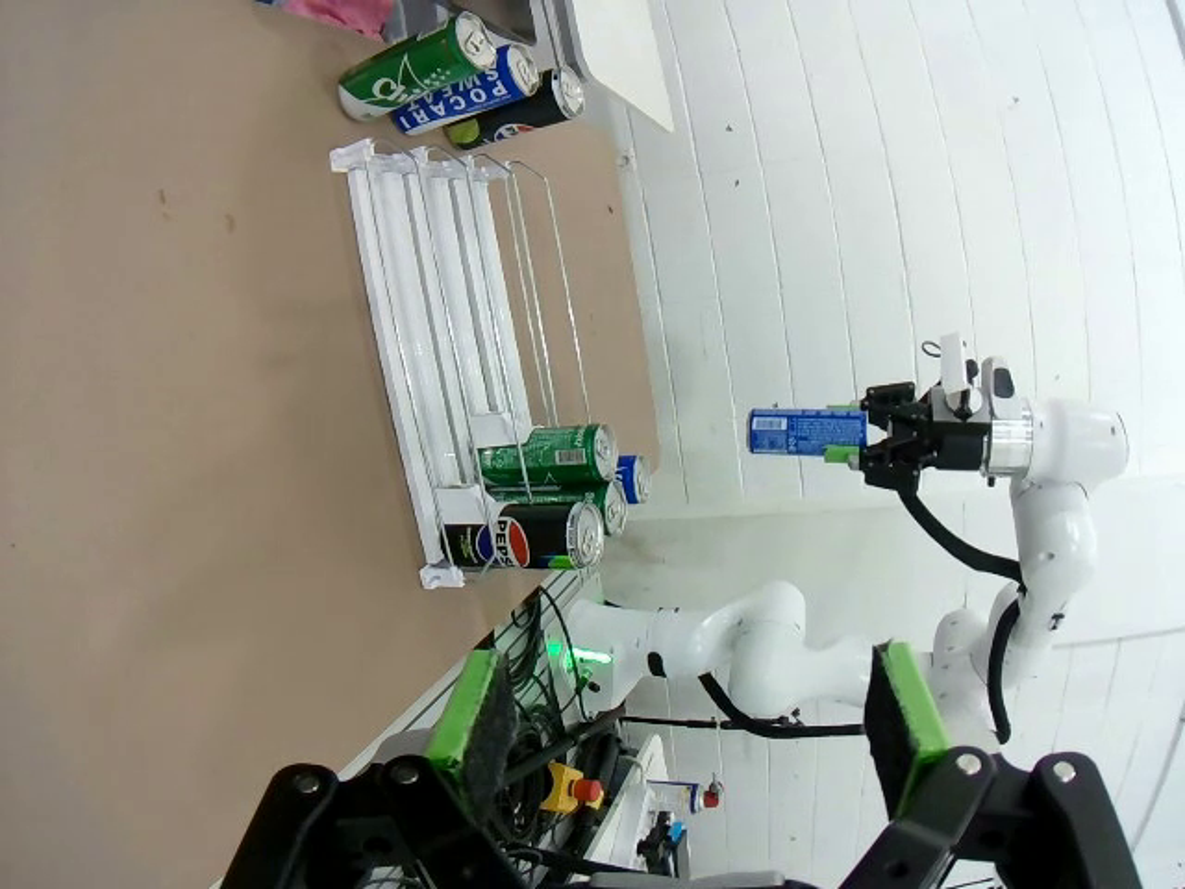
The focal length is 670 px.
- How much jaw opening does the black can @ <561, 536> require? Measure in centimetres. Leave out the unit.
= 5.2
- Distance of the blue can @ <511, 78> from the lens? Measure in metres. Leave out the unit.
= 0.533
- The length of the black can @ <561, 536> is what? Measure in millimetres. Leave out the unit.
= 136
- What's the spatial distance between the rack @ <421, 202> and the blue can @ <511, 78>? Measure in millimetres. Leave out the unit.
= 141
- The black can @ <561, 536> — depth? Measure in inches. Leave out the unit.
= 20.6
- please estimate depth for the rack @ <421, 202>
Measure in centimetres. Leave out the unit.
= 57.3
